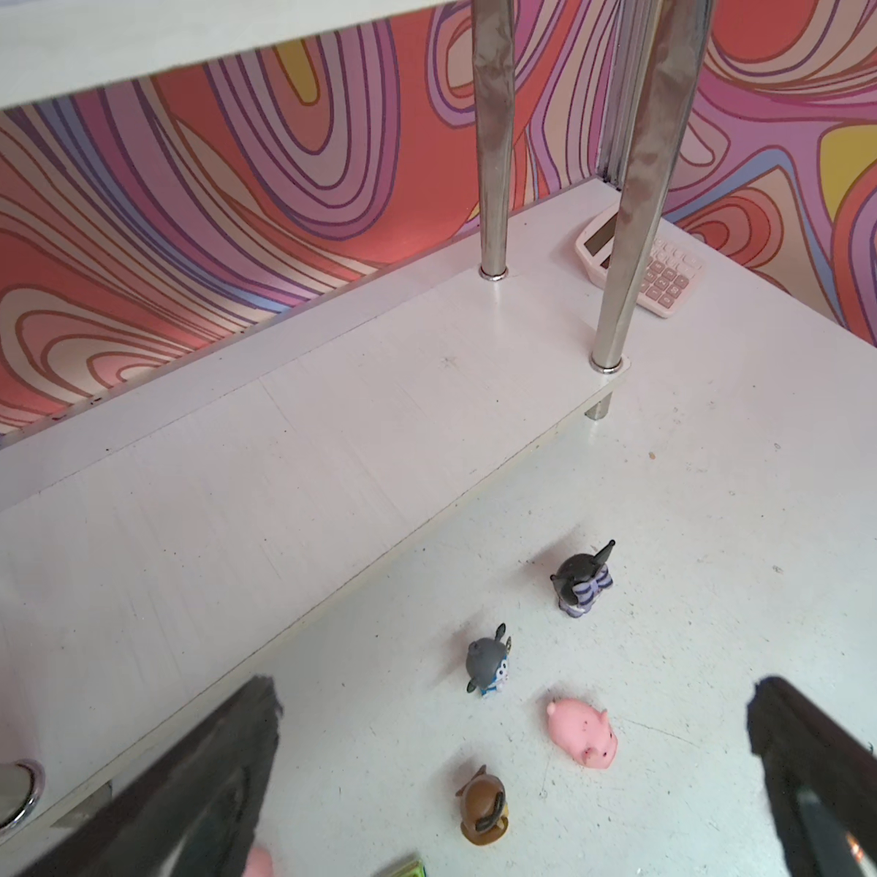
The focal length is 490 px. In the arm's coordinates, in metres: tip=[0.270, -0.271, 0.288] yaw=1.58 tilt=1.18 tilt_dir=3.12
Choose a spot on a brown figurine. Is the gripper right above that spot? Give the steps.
Brown figurine: at (483, 809)
Where the gripper would land: (489, 817)
Error right in the picture: about -0.003 m
Error up in the picture: about 0.004 m
Picture right, in the arm's axes = (cos(yaw), sin(yaw)) = (cos(1.58), sin(1.58)) = (-0.009, 1.000)
Picture up, in the arm's axes = (-sin(yaw), cos(yaw)) = (-1.000, -0.009)
Move = error right * picture right + error up * picture up = -0.003 * (-0.009, 1.000) + 0.004 * (-1.000, -0.009) = (-0.004, -0.003) m
Target = tip + move = (0.270, -0.271) + (-0.004, -0.003) = (0.266, -0.274) m
Distance to move = sqrt((-0.004)^2 + (-0.003)^2) = 0.005 m
Lined up (within 0.02 m)? 0.005 < 0.02, so yes
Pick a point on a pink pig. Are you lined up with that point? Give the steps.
Pink pig: at (583, 733)
Where the gripper would land: (489, 817)
Error right in the picture: about 0.059 m
Error up in the picture: about 0.041 m
Picture right, in the arm's axes = (cos(yaw), sin(yaw)) = (cos(1.58), sin(1.58)) = (-0.009, 1.000)
Picture up, in the arm's axes = (-sin(yaw), cos(yaw)) = (-1.000, -0.009)
Move = error right * picture right + error up * picture up = 0.059 * (-0.009, 1.000) + 0.041 * (-1.000, -0.009) = (-0.042, 0.059) m
Target = tip + move = (0.270, -0.271) + (-0.042, 0.059) = (0.228, -0.212) m
Distance to move = sqrt((-0.042)^2 + 0.059^2) = 0.072 m
Lined up (within 0.02 m)? 0.072 >= 0.02, so no
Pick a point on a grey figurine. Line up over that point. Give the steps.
Grey figurine: at (487, 664)
Where the gripper would land: (489, 817)
Error right in the picture: about -0.003 m
Error up in the picture: about 0.075 m
Picture right, in the arm's axes = (cos(yaw), sin(yaw)) = (cos(1.58), sin(1.58)) = (-0.009, 1.000)
Picture up, in the arm's axes = (-sin(yaw), cos(yaw)) = (-1.000, -0.009)
Move = error right * picture right + error up * picture up = -0.003 * (-0.009, 1.000) + 0.075 * (-1.000, -0.009) = (-0.075, -0.004) m
Target = tip + move = (0.270, -0.271) + (-0.075, -0.004) = (0.195, -0.275) m
Distance to move = sqrt((-0.075)^2 + (-0.004)^2) = 0.075 m
Lined up before moving (within 0.02 m)? 0.075 >= 0.02, so no
